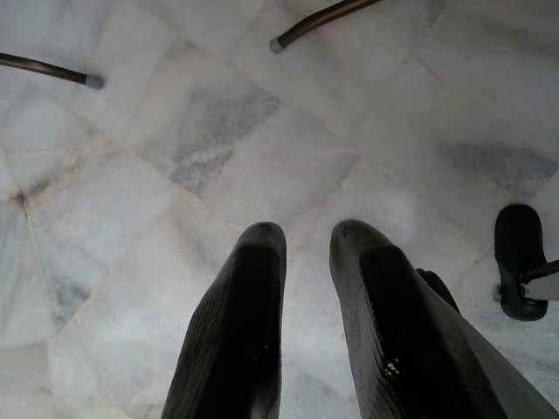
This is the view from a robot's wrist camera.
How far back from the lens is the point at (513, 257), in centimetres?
59.9 centimetres
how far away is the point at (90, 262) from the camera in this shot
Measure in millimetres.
759 millimetres
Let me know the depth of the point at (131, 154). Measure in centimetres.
74.3 centimetres
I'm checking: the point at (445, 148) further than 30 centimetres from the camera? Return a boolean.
true
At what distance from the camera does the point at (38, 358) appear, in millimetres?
781 millimetres
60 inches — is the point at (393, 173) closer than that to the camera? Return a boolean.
true
